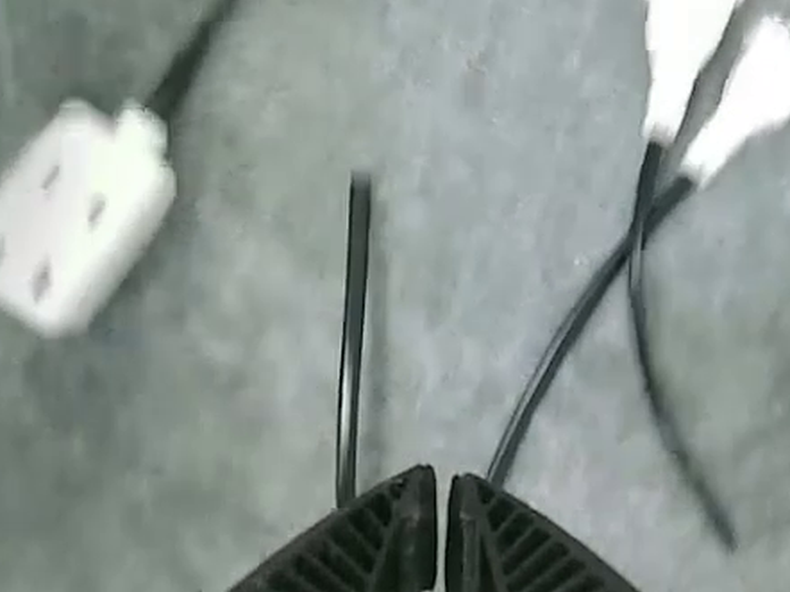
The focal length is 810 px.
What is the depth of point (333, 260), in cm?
22.4
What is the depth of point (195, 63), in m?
0.215
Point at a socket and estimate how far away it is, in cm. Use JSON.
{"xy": [63, 215], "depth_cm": 20.2}
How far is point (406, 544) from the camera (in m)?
0.115
